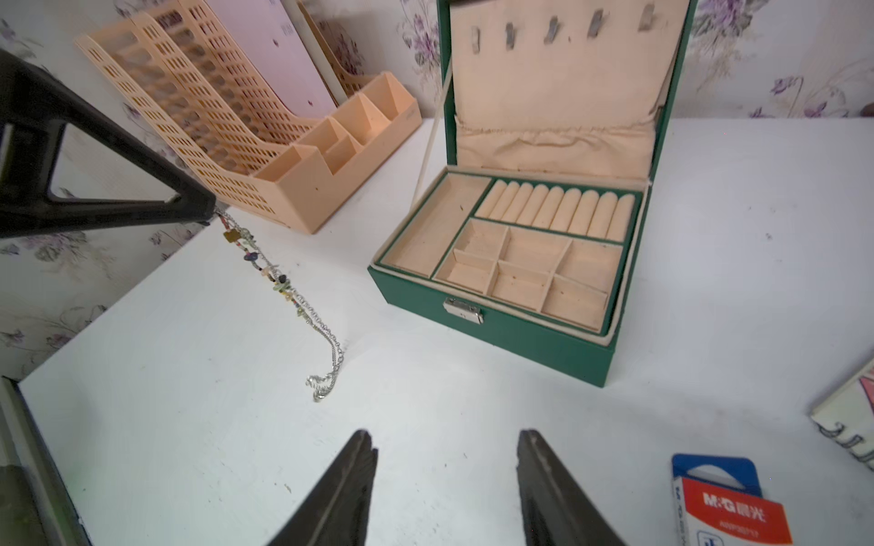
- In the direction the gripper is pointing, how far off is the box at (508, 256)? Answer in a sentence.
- The approach depth from the fingertips to the box at (508, 256) is about 21.1 cm.
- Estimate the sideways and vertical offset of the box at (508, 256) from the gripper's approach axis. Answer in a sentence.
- The alignment correction needed for the box at (508, 256) in gripper coordinates is 6.4 cm right and 3.4 cm down.
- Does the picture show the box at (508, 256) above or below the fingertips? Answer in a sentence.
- The box at (508, 256) appears above the fingertips in the picture.
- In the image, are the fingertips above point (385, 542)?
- Yes.
